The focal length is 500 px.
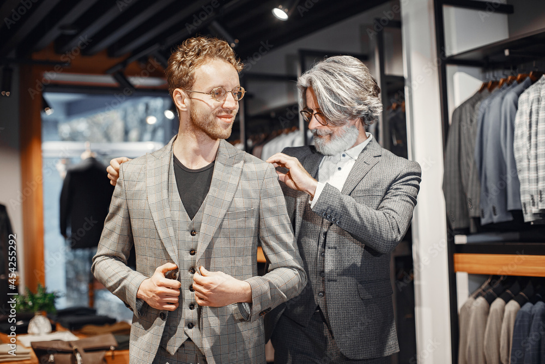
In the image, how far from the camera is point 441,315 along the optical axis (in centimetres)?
338

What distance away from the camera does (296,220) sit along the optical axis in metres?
2.01

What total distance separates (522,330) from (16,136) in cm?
537

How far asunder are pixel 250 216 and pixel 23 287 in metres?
4.92

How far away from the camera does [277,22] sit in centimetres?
509

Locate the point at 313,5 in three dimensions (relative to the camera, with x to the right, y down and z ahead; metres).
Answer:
(0.37, -1.62, 4.61)

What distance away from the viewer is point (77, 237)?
5.75m

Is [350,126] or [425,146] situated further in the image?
[425,146]

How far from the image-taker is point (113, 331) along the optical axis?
3.42 metres

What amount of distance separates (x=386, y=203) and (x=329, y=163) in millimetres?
326

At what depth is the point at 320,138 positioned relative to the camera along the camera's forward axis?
2.03m

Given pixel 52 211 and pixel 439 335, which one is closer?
pixel 439 335

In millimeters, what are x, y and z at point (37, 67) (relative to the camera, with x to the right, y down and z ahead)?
(-2701, -1311, 5797)

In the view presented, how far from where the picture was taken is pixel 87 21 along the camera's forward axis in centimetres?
489

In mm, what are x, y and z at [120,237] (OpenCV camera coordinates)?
(-507, 184, 1683)

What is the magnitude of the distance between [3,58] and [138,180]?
12.6 ft

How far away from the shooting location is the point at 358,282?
188cm

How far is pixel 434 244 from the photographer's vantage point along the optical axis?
339 cm

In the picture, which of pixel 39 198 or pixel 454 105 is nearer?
pixel 454 105

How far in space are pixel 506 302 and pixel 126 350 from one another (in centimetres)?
234

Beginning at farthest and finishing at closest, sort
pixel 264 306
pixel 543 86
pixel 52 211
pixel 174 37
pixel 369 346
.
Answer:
pixel 52 211, pixel 174 37, pixel 543 86, pixel 369 346, pixel 264 306

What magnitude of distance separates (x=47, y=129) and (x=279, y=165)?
6.94m

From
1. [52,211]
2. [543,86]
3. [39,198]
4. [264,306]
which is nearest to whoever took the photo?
[264,306]
